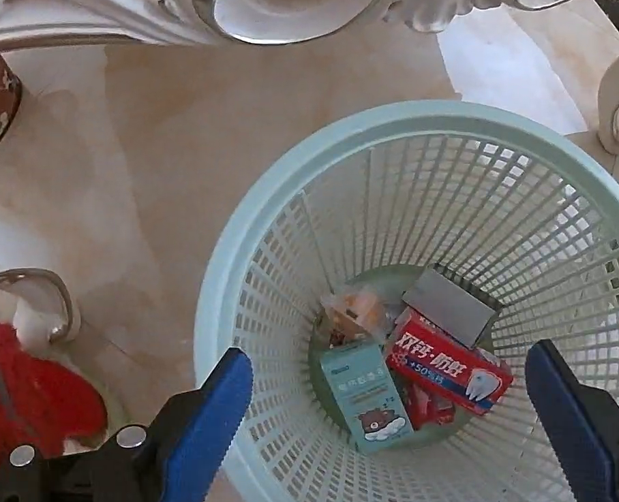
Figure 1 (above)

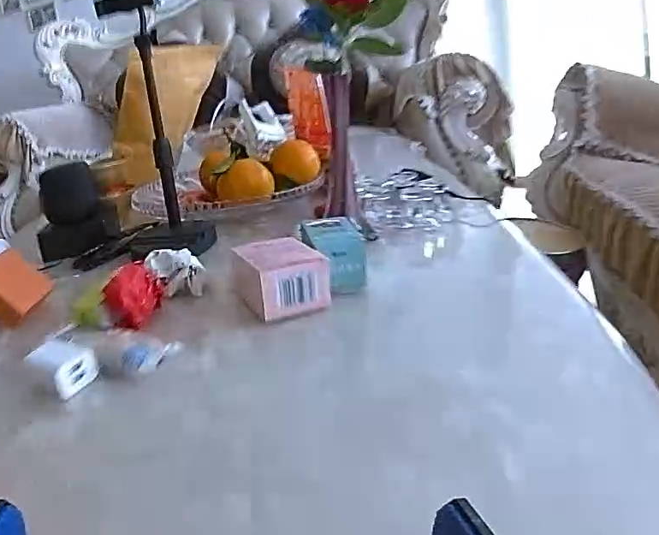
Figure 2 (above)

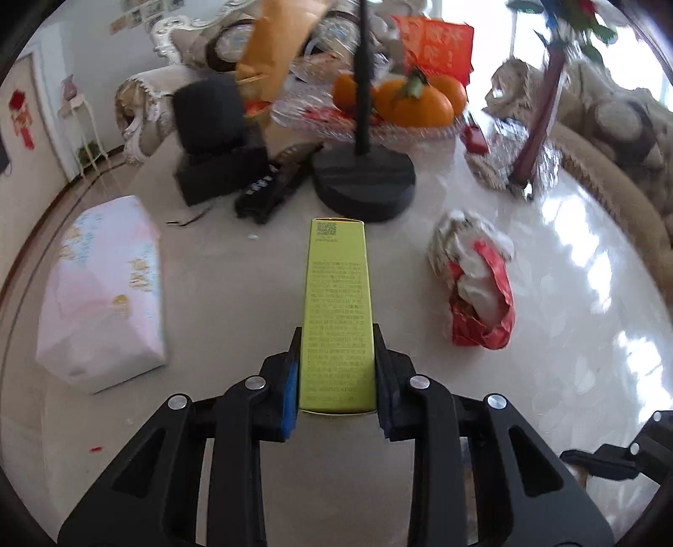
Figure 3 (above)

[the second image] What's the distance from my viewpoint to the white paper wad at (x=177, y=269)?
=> 476mm
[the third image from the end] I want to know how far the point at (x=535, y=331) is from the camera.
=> 293mm
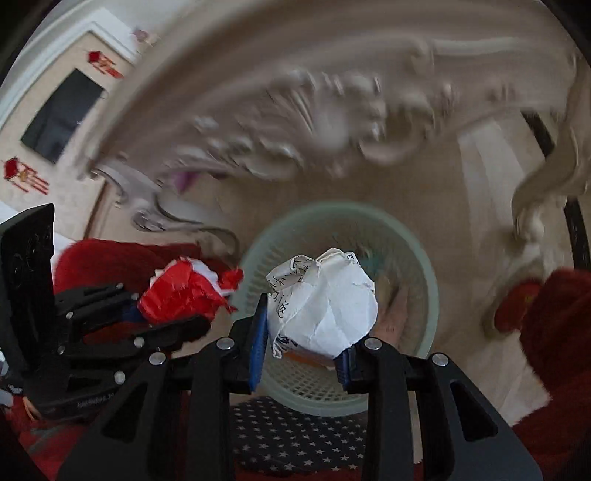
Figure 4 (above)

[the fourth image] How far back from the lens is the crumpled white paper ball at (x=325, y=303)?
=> 89mm
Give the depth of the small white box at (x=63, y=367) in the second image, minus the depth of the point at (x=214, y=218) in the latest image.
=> -147mm
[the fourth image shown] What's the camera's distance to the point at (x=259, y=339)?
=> 85mm
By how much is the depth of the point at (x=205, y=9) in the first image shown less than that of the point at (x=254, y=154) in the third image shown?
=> 88mm
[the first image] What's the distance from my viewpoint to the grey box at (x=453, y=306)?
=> 344mm
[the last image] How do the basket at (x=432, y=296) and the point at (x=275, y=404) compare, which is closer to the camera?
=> the basket at (x=432, y=296)
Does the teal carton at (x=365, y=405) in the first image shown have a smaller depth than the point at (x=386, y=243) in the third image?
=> no
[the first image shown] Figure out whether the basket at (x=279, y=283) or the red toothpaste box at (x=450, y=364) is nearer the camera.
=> the basket
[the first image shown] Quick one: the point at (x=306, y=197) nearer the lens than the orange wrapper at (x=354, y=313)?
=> yes
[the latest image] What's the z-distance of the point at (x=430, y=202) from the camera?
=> 442mm
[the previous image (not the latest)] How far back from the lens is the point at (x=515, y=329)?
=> 142mm
